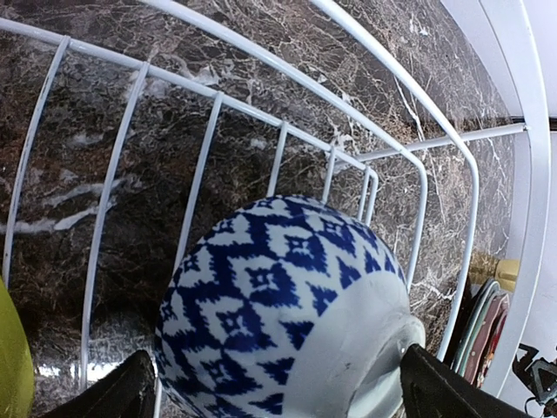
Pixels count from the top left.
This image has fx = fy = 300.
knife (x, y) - Not found.
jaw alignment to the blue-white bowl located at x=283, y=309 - 0.1 cm right and 3.6 cm up.
